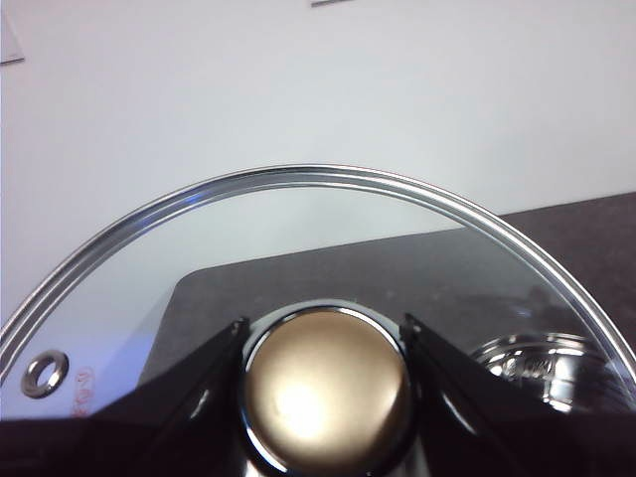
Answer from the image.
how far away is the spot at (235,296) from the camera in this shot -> about 87.7 centimeters
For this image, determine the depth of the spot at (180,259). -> about 97.1 centimeters
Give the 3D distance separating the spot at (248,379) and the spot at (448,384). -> about 4.4 centimeters
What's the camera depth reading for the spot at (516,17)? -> about 77.6 centimeters
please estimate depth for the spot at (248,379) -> about 10.4 centimeters
